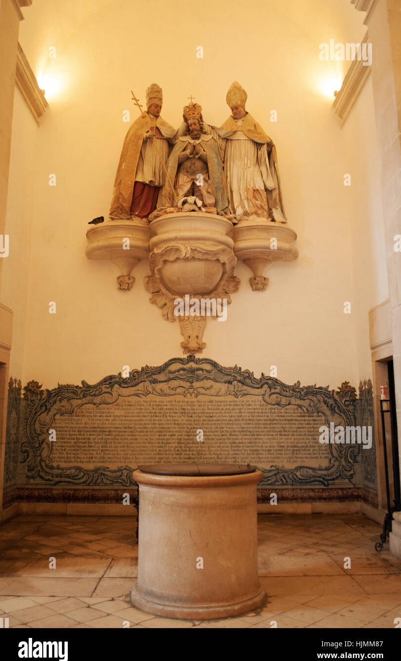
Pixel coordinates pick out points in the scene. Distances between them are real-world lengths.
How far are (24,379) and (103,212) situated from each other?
2.39m

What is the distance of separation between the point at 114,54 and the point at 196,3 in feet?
4.71

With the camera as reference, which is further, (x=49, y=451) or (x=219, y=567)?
(x=49, y=451)

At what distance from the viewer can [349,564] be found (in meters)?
4.25

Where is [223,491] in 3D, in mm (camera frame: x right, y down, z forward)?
(142, 977, 3286)

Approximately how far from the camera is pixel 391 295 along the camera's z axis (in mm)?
4714

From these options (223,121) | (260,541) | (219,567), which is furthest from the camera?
(223,121)

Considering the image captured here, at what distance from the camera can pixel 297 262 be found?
7.12 meters

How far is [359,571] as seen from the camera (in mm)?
4057

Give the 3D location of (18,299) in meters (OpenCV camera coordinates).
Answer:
(-2.20, -0.38, 6.56)

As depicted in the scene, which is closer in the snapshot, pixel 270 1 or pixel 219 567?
pixel 219 567

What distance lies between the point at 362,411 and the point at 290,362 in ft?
3.43

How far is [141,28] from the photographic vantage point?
771cm

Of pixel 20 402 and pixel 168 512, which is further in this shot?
pixel 20 402

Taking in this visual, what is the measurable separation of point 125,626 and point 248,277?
15.7 feet

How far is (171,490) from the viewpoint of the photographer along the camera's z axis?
3.29m

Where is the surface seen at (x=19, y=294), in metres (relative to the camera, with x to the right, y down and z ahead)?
(-2.20, -0.43, 6.60)

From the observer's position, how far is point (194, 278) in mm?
6520

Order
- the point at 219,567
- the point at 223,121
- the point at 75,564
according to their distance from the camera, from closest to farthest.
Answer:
the point at 219,567, the point at 75,564, the point at 223,121

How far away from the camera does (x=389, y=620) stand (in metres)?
3.08

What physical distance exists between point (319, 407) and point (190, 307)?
203cm

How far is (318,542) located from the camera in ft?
16.5
